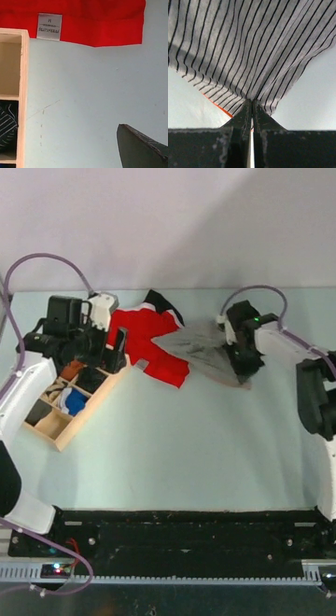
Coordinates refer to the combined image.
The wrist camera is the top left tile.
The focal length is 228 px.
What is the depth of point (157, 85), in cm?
32.9
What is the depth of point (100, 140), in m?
0.328
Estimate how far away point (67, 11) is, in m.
0.303
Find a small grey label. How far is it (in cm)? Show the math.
Pixel: (49, 26)
Edge pixels: (48, 39), (50, 13)
Apparent size = √((50 − 48)² + (39 − 13)²) = 26 px
Actual size ≈ 3.4 cm
Distance from the camera = focal length × actual size / apparent size = 228 × 3.4 / 26 = 29.8 cm
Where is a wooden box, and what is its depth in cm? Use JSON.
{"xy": [23, 106], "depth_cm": 27.0}
